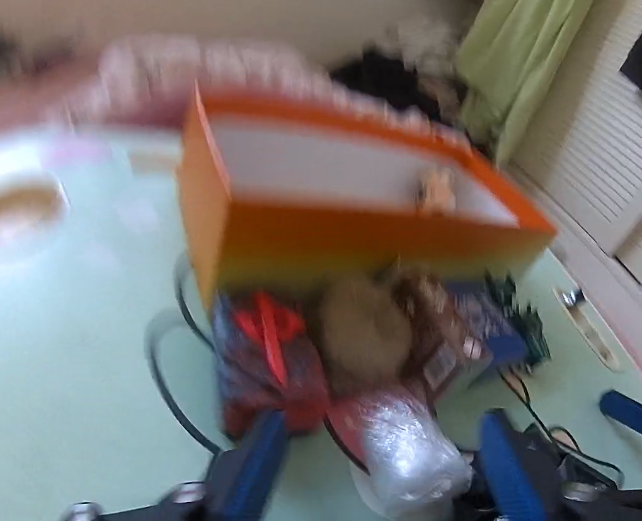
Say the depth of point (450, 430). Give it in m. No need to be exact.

~0.17 m

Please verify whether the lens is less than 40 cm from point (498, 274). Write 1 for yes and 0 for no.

1

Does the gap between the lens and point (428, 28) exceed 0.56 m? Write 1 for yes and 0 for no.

1

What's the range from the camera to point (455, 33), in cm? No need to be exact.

~119 cm

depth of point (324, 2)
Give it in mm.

~1118 mm

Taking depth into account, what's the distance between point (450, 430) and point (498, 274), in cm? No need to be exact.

~13 cm

